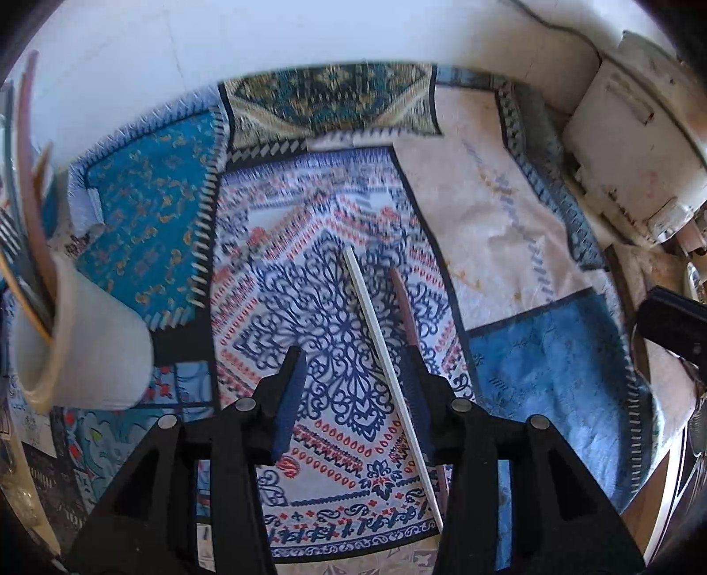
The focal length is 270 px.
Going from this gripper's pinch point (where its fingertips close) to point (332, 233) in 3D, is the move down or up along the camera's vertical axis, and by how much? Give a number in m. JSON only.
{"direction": "up", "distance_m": 0.075}

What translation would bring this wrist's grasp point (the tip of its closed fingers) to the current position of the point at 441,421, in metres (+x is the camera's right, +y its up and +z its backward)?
(0.027, -0.007, 0.058)

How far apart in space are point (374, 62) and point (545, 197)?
254 mm

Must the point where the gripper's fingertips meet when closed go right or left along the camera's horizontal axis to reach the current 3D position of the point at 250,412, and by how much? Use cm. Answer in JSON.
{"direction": "left", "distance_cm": 3.1}

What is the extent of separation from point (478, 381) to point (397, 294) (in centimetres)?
8.5

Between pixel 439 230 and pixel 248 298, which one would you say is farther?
pixel 439 230

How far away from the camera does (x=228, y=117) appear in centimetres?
24.6

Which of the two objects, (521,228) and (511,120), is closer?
(521,228)

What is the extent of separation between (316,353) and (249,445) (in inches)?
4.16

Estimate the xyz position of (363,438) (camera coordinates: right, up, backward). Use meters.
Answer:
(0.006, -0.095, -0.150)

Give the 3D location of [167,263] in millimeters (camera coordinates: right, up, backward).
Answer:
(-154, 18, -186)

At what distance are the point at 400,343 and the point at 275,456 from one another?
0.122 m

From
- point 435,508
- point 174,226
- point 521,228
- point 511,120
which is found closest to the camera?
point 435,508

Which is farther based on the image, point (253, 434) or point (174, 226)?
point (174, 226)

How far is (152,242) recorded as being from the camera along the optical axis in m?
0.193

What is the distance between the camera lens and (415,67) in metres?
0.237

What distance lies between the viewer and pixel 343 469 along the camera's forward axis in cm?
14.0

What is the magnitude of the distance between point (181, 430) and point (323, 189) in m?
0.207

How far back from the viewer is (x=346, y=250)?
0.650ft

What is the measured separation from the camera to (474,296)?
19.2 cm

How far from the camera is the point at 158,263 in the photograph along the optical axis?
186mm

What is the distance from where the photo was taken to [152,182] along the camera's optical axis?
222 mm

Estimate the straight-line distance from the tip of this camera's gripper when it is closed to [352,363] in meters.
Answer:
0.041

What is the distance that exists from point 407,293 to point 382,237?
49mm

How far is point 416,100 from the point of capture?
0.885 ft

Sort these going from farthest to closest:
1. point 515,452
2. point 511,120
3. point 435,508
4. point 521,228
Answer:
point 511,120, point 521,228, point 435,508, point 515,452

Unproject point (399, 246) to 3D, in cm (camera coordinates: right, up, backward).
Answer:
(3.4, 3.0, -20.3)
